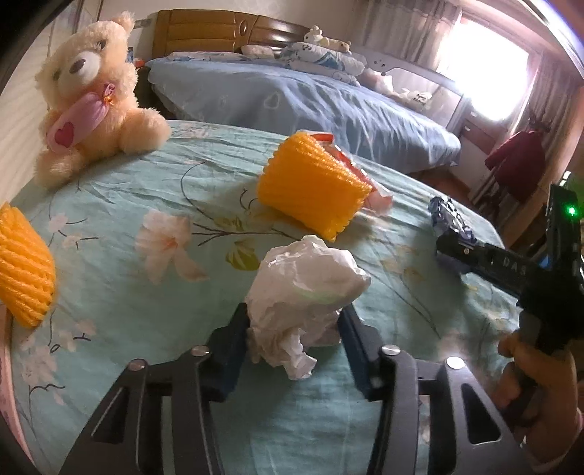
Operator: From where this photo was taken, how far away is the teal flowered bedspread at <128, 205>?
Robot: 16.2 cm
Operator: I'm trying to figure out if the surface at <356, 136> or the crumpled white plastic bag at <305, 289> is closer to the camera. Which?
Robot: the crumpled white plastic bag at <305, 289>
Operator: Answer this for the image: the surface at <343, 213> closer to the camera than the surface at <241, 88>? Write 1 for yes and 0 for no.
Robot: 1
